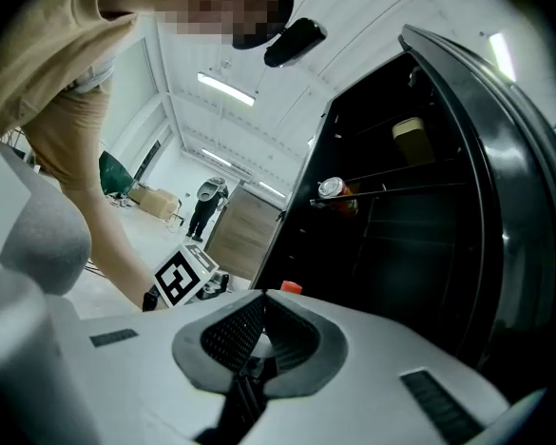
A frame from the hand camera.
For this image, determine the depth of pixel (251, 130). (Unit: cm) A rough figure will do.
353
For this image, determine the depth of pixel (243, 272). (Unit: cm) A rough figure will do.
102
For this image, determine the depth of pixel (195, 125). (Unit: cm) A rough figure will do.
414
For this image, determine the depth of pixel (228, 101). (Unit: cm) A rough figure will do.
277
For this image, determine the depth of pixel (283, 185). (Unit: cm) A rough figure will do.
606
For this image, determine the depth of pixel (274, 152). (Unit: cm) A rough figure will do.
441
